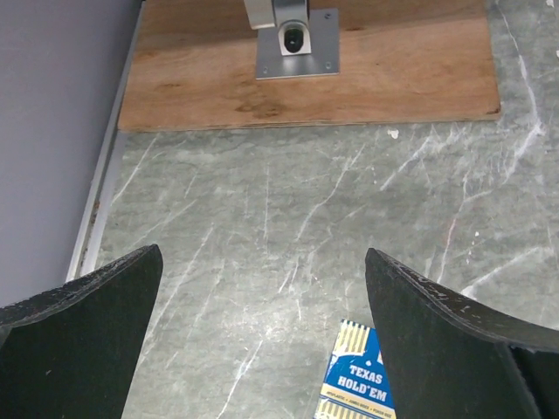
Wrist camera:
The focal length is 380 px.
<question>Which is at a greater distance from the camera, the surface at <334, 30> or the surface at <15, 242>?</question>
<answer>The surface at <334, 30></answer>
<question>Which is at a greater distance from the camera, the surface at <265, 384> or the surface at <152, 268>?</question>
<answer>The surface at <265, 384></answer>
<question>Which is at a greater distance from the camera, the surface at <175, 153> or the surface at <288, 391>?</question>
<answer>The surface at <175, 153></answer>
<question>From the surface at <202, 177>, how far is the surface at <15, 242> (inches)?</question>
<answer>About 8.1 inches</answer>
